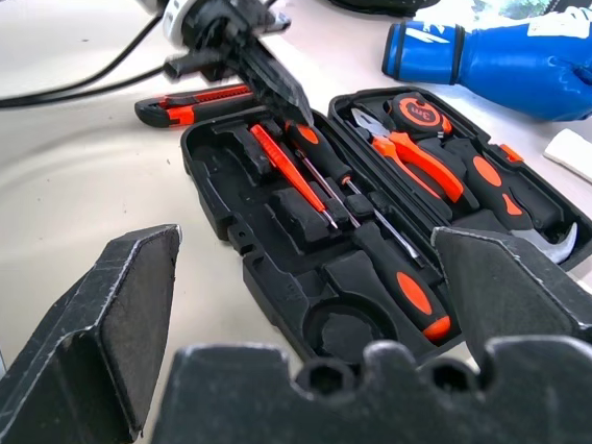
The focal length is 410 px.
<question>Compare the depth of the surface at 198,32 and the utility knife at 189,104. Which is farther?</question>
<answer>the utility knife at 189,104</answer>
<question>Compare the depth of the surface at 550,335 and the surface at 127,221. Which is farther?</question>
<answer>the surface at 127,221</answer>
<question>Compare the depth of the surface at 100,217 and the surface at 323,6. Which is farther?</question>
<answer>the surface at 323,6</answer>
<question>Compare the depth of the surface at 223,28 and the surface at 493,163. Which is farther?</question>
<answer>the surface at 493,163</answer>
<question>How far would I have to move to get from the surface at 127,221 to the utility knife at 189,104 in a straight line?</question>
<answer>13.7 centimeters</answer>
